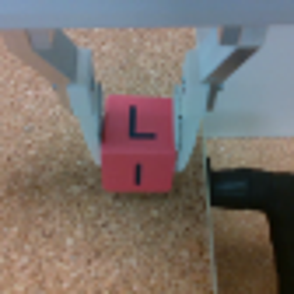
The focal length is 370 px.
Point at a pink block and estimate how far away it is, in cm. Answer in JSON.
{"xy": [138, 152], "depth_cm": 17.5}
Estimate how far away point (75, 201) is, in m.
0.206
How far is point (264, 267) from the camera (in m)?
0.405
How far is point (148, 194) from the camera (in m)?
0.205
